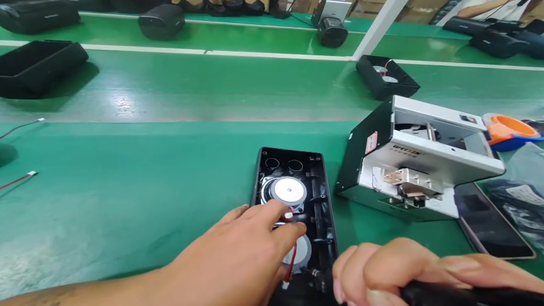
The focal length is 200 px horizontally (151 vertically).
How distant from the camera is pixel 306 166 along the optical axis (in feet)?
1.063

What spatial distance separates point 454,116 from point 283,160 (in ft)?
0.846

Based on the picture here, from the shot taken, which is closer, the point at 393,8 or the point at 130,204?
the point at 130,204

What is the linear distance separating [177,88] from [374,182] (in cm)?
49.1

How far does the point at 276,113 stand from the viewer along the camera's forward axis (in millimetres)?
432

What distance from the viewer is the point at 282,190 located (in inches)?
11.01

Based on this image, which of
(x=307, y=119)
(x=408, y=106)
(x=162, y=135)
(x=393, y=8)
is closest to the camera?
(x=408, y=106)

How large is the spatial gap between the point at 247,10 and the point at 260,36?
6.63 inches

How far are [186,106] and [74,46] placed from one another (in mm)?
362

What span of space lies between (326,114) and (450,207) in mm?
290

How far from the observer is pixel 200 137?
356mm

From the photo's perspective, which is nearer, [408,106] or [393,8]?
[408,106]

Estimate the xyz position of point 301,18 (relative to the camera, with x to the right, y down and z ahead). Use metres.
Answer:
(0.170, -1.016, 0.968)

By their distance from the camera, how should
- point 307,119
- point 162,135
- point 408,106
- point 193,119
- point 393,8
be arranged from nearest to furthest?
point 408,106
point 162,135
point 193,119
point 307,119
point 393,8

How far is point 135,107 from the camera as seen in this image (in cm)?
39.3

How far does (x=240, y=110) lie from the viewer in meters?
0.427

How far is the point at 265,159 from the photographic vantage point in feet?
1.006

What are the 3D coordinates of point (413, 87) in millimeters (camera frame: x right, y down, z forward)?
(363, -224, 491)

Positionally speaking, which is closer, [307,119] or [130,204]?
[130,204]

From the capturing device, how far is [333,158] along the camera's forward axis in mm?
376

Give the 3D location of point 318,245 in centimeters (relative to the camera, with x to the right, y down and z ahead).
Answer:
(5.6, 14.8, 27.5)

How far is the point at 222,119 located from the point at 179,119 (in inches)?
3.49

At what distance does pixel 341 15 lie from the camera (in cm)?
79.4
